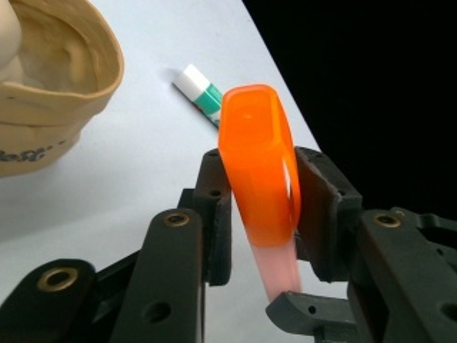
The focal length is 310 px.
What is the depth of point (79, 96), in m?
0.123
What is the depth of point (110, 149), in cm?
21.3
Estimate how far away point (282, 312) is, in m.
0.120
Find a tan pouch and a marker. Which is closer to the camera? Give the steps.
Tan pouch: pixel (10, 125), depth ~ 11.7 cm
Marker: pixel (254, 136), depth ~ 8.3 cm
Compare the depths: 8.3 < 11.7
Answer: marker
